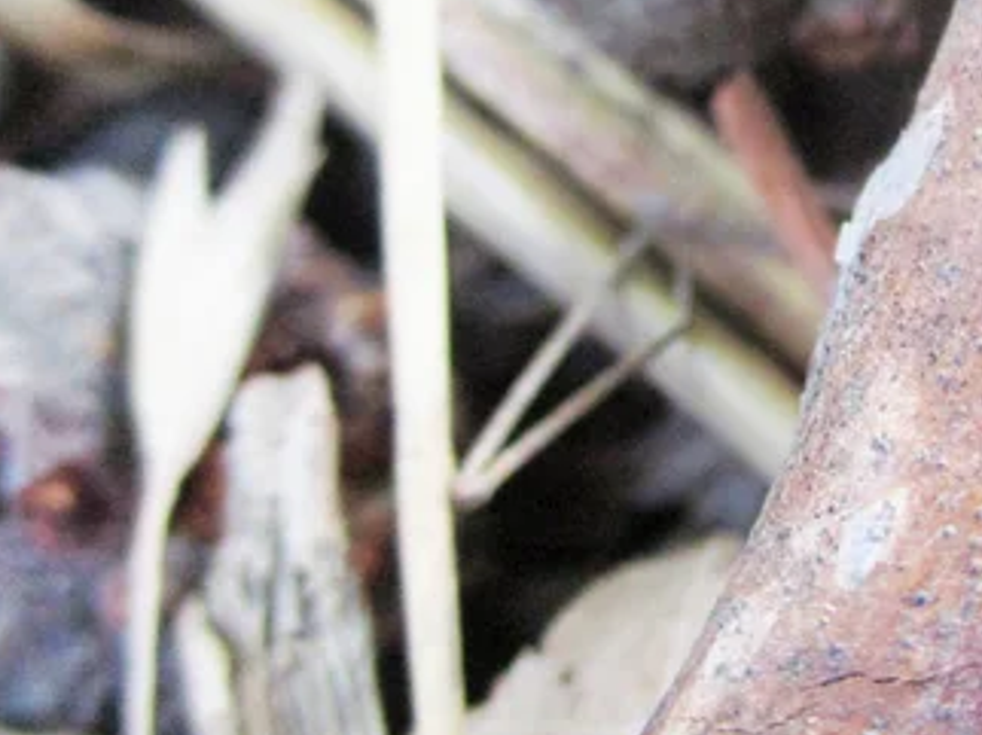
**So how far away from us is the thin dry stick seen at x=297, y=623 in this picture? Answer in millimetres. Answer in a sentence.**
That's 65 millimeters.

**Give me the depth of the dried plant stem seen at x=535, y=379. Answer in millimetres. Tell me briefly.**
Roughly 69 millimeters.

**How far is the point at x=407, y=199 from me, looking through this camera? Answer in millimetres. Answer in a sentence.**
Its depth is about 65 millimeters.

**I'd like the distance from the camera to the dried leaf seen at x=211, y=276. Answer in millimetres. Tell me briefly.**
Close to 71 millimeters.

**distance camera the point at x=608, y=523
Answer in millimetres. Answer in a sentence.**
It's roughly 75 millimeters from the lens.

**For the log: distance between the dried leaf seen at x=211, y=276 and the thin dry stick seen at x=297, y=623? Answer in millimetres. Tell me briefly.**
Estimated: 13 millimeters.

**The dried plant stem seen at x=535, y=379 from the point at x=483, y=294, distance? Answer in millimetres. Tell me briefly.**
Somewhere around 9 millimeters.

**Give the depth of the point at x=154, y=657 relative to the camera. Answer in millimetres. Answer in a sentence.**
I'd say 65 millimeters.

